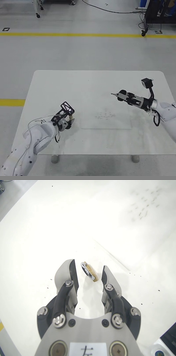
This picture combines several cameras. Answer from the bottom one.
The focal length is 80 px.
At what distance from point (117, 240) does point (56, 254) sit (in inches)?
6.22

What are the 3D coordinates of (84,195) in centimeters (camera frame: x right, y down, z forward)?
(-1.1, -20.4, 21.6)

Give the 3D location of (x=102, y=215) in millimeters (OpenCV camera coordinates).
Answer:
(36, -134, 197)

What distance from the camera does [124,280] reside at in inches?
6.71

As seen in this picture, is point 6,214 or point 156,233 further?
point 6,214

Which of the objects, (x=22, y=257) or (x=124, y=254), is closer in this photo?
(x=124, y=254)

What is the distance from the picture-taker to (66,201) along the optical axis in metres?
0.226

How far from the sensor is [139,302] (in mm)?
160

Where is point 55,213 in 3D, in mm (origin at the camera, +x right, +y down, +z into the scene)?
(-98, -159, 230)

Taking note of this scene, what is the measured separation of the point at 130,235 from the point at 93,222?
94 mm

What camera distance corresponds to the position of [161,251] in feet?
0.526

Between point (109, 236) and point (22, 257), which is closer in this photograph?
point (109, 236)

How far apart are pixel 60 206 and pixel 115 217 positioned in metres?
0.164

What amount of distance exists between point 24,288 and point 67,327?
237 millimetres

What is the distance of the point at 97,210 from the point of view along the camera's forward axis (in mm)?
201

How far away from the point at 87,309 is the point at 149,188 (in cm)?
34.1

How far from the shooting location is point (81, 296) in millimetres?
186

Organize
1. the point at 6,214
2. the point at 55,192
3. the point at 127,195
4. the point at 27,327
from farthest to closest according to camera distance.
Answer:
the point at 6,214
the point at 55,192
the point at 27,327
the point at 127,195

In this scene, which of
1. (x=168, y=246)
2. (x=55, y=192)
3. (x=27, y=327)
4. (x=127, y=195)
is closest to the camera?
(x=168, y=246)

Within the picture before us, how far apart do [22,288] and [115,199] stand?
349 millimetres

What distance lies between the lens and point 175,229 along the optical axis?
0.514 ft

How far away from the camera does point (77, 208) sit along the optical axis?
0.707ft

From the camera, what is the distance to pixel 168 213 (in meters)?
0.162
